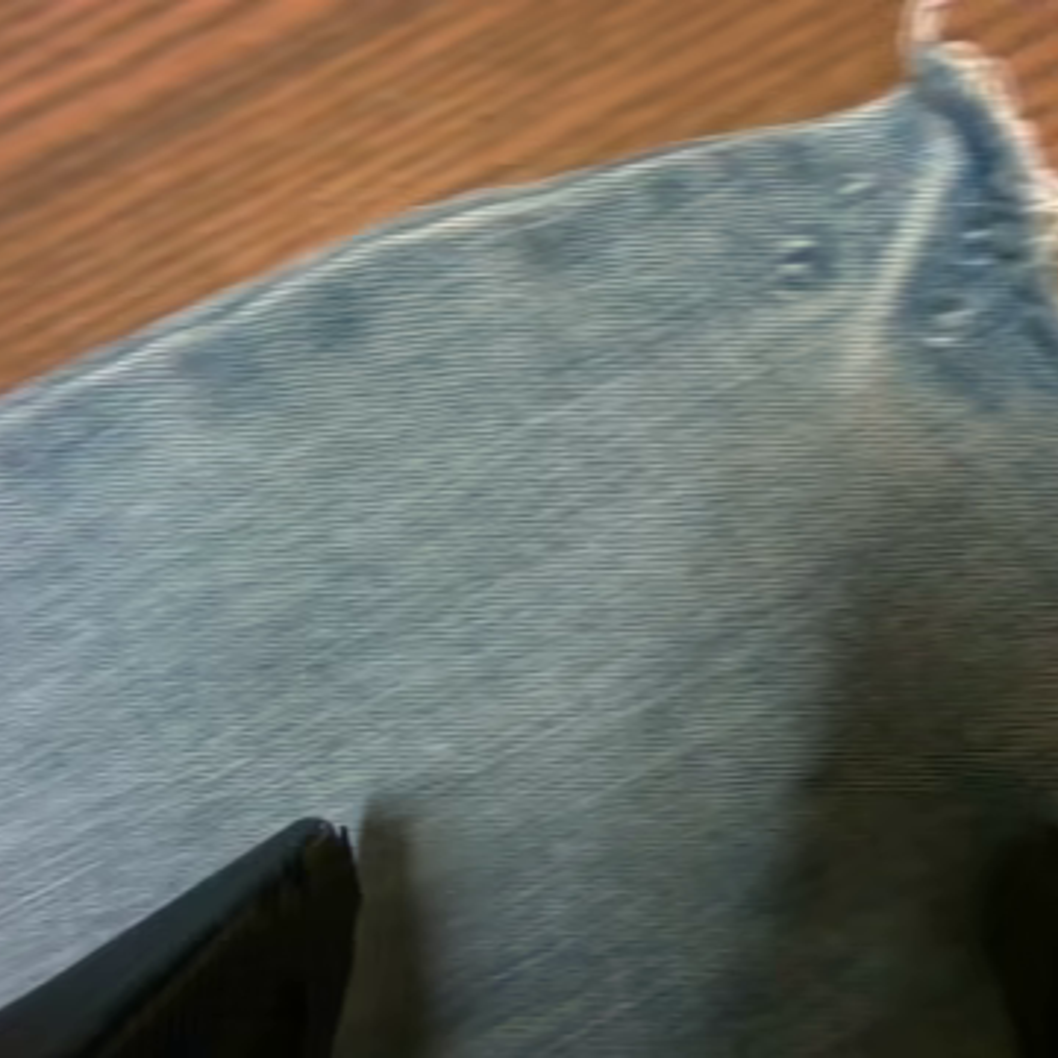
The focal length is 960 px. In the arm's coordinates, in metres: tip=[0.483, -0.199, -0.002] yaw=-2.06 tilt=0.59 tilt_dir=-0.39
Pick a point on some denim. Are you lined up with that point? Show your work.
Denim: pixel (627, 539)
Where the gripper would land: (676, 860)
Gap right in the image ~ -0.006 m
Gap up in the image ~ 0.035 m
Image right, in the arm's axes = (cos(yaw), sin(yaw)) = (cos(-2.06), sin(-2.06)) = (-0.470, -0.883)
Image up, in the arm's axes = (-sin(yaw), cos(yaw)) = (0.883, -0.470)
Move = gap right * image right + gap up * image up = -0.006 * (-0.470, -0.883) + 0.035 * (0.883, -0.470) = (0.034, -0.011) m
Target = tip + move = (0.483, -0.199) + (0.034, -0.011) = (0.517, -0.210) m
Distance to move = sqrt(0.034**2 + (-0.011)**2) = 0.036 m
Lined up (within 0.02 m)? 0.036 >= 0.02, so no
